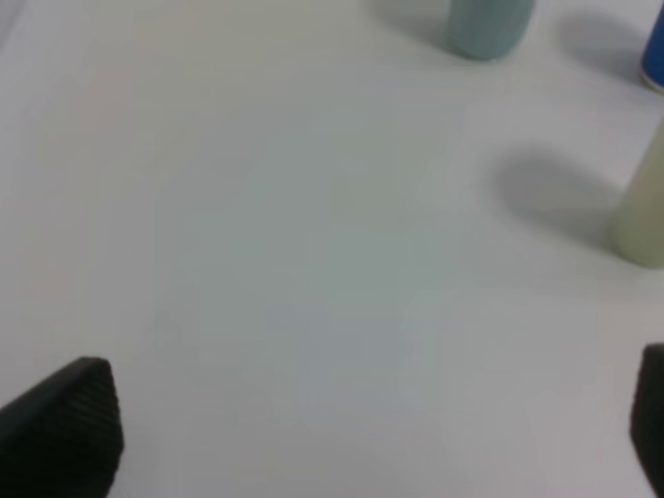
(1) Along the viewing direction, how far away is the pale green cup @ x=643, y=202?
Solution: approximately 33.9 centimetres
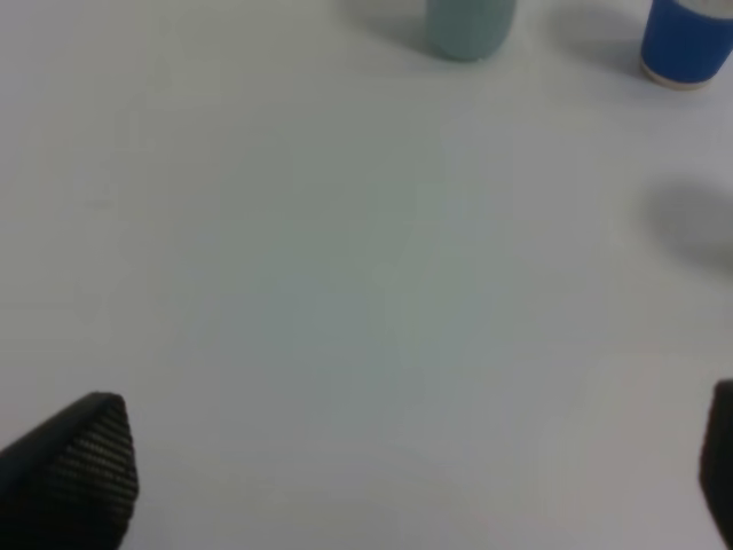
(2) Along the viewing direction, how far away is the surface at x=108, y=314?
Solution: approximately 34.3 centimetres
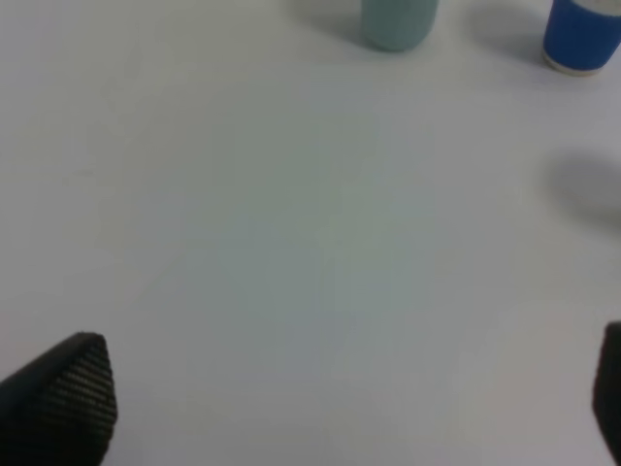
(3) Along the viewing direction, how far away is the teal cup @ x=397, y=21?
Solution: approximately 43.8 centimetres
